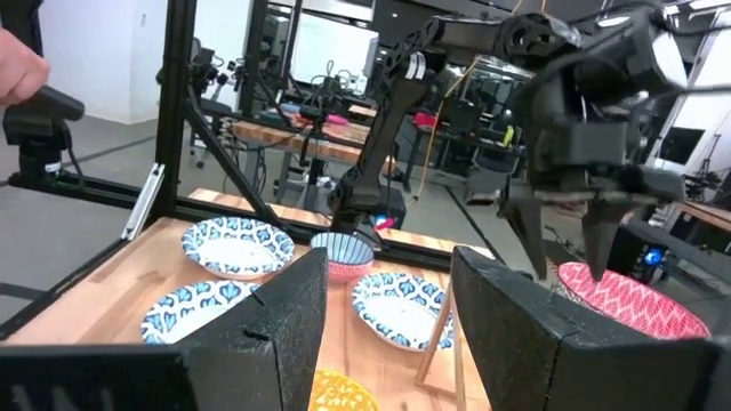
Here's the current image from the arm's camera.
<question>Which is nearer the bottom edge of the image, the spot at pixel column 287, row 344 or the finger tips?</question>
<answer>The spot at pixel column 287, row 344 is nearer the bottom of the image than the finger tips.</answer>
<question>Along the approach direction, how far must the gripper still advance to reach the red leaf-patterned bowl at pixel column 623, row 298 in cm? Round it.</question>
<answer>22 centimetres or so.</answer>
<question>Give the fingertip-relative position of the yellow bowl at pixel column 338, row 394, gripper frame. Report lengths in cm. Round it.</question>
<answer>Shift 4 centimetres to the left, 27 centimetres down and 20 centimetres forward.</answer>
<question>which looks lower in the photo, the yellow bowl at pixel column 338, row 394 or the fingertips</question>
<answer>In the photo, the yellow bowl at pixel column 338, row 394 appears lower than the fingertips.</answer>
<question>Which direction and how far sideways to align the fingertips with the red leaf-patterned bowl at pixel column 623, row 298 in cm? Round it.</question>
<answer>It comes to 24 centimetres to the right.</answer>
